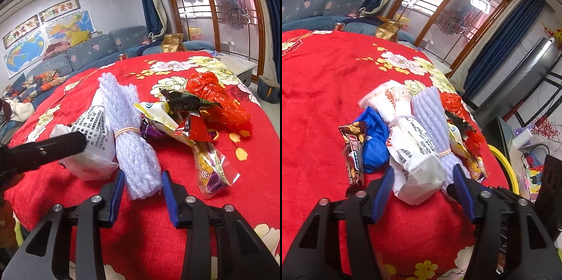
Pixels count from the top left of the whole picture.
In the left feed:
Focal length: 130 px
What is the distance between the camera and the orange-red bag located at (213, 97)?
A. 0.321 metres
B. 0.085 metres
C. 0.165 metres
C
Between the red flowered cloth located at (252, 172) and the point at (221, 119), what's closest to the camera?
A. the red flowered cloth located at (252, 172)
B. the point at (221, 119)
A
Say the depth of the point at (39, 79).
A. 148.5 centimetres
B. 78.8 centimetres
A
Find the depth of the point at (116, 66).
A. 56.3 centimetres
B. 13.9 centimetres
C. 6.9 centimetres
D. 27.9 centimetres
A
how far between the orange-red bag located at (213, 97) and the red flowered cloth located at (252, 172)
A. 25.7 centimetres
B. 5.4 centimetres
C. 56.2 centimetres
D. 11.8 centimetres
D
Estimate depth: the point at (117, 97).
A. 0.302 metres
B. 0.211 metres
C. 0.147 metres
C
